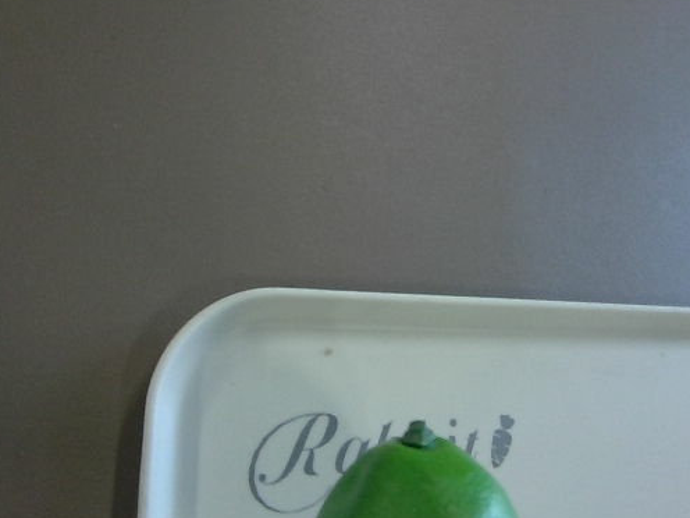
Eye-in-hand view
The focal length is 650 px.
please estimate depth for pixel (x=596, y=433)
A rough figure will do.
About 22 cm.
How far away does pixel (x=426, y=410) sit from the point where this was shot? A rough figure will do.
About 20 cm.
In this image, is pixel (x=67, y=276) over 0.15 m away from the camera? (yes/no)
Yes.
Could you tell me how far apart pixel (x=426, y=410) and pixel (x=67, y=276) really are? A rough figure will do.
About 12 cm.
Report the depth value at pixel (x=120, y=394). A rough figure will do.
About 19 cm.
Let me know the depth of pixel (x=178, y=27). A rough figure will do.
About 22 cm.
